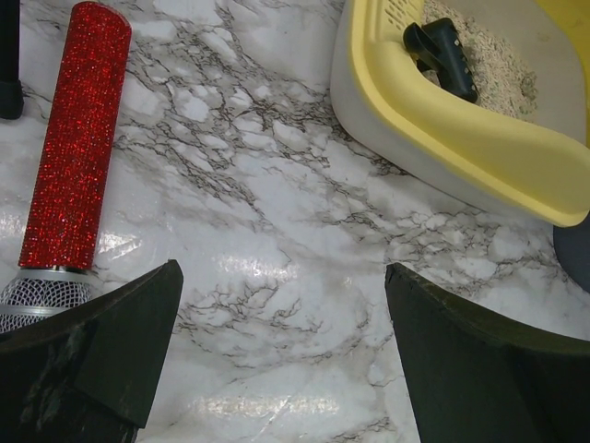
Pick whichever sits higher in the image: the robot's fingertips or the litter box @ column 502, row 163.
In the image, the litter box @ column 502, row 163 appears higher than the robot's fingertips.

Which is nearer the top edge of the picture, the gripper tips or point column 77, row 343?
The gripper tips are nearer the top of the picture than point column 77, row 343.

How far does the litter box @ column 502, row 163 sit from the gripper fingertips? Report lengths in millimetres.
The litter box @ column 502, row 163 is 273 mm away.

